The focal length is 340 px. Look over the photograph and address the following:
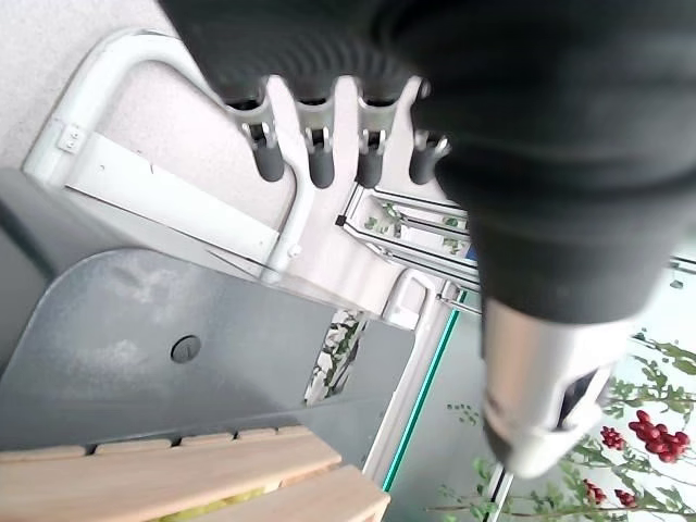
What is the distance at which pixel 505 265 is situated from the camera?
0.063m

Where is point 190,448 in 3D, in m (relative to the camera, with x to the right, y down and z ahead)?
(-0.140, 0.142, 0.289)

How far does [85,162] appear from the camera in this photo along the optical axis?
0.524m

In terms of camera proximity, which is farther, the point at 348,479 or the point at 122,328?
the point at 348,479

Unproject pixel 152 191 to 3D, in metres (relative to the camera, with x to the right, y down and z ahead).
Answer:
(-0.368, -0.165, 0.618)

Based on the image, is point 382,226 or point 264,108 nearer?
point 264,108

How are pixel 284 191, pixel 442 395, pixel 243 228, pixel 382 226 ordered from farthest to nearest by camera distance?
pixel 442 395
pixel 382 226
pixel 284 191
pixel 243 228

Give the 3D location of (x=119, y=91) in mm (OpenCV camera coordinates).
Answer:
(-375, -304, 538)

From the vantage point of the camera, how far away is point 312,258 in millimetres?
1061

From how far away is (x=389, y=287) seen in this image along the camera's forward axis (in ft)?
5.029

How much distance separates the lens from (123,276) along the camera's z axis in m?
0.222

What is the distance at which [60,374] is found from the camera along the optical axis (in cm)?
20.7

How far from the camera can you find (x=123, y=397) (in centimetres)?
24.4

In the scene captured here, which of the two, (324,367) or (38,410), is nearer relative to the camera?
(38,410)

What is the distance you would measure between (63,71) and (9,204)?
1.041ft

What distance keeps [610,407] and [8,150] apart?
151.3 cm

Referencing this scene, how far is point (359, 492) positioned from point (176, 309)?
0.258 metres

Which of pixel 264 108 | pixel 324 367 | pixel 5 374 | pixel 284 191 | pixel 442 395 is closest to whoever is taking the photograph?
pixel 264 108

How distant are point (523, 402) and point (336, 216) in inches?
41.88

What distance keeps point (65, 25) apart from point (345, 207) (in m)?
0.772

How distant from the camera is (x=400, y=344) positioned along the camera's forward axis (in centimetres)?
67.8

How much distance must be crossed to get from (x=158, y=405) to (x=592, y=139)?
0.313m

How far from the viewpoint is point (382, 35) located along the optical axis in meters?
0.061
